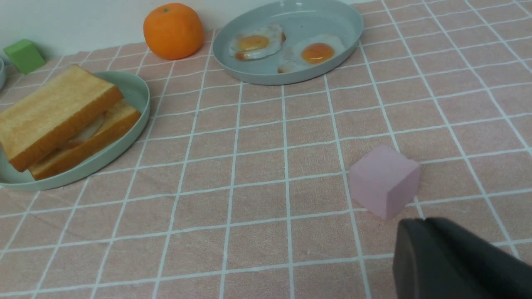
Compute the depth of the pink cube located at (384, 178) in camera coordinates. Roughly is fine. Write numbers in words. Answer: Twenty-six centimetres.
need width of the pink cube located at (384, 178)
Roughly is fine. Write numbers in words. Answer: Five centimetres.
